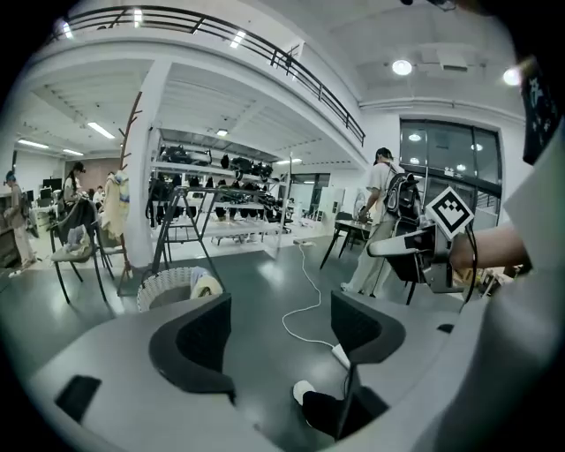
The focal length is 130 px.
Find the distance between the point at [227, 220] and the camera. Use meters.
2.2 m from the camera.
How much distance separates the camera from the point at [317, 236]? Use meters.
Somewhere near 4.3 m.
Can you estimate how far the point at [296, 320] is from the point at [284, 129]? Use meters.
Roughly 3.7 m in a straight line.
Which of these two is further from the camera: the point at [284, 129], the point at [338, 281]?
The farther one is the point at [284, 129].
